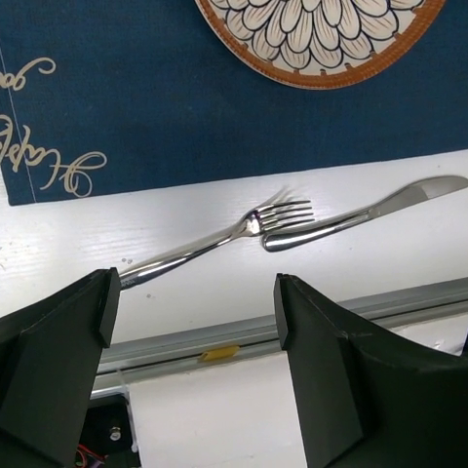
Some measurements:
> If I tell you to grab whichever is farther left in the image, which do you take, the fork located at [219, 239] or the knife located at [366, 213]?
the fork
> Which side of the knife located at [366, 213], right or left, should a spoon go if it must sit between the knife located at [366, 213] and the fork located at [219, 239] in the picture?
left
